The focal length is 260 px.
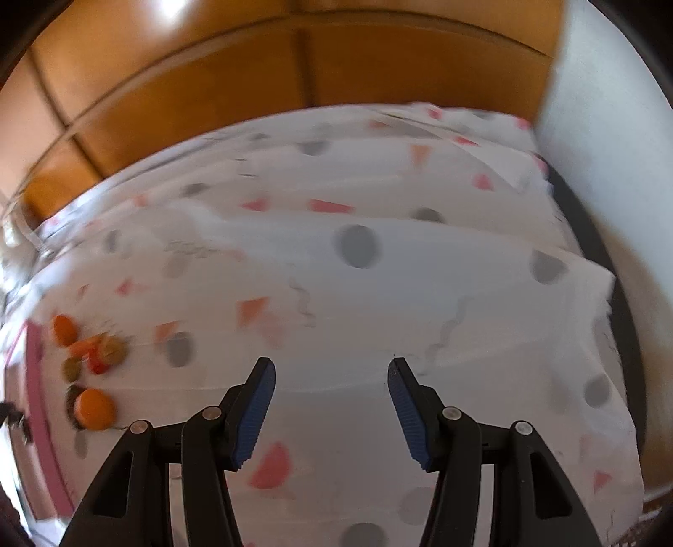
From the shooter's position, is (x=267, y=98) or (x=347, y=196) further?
(x=267, y=98)

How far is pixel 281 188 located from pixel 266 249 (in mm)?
70

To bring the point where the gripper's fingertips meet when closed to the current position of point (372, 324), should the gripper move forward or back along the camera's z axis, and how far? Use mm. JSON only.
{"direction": "forward", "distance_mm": 46}

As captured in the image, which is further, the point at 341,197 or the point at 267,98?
the point at 267,98

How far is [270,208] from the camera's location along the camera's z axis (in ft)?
0.707

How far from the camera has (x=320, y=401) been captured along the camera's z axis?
156 mm

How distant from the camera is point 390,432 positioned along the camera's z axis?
0.143m

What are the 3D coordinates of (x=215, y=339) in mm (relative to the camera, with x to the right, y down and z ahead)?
(-88, 35, 182)

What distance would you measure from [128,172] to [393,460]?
1.604 feet

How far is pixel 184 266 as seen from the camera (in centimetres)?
21.7

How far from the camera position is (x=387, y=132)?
0.870ft

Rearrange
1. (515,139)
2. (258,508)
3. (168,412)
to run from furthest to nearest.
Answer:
(515,139) → (168,412) → (258,508)

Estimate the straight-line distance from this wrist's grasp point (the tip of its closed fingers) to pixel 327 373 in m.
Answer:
0.038

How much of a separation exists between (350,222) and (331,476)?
16.8 centimetres

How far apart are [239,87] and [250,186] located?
0.164m

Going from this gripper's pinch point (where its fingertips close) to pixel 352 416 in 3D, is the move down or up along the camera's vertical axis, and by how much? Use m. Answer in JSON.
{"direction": "down", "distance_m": 0.041}

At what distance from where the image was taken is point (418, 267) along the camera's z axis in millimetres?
163

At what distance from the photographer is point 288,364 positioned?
6.65 inches

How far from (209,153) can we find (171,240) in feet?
0.437

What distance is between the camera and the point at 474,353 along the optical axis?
15.6cm

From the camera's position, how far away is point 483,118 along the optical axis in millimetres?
199

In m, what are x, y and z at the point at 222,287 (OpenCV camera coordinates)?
(-0.090, -0.005, 0.202)

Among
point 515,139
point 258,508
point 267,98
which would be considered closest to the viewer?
point 258,508

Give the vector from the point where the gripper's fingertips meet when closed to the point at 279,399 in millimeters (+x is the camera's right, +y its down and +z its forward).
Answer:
(-35, 33, 30)

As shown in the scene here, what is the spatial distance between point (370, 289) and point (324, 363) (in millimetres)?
60

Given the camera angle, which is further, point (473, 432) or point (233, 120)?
point (233, 120)

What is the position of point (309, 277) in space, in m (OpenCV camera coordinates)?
(-0.016, -0.012, 0.195)
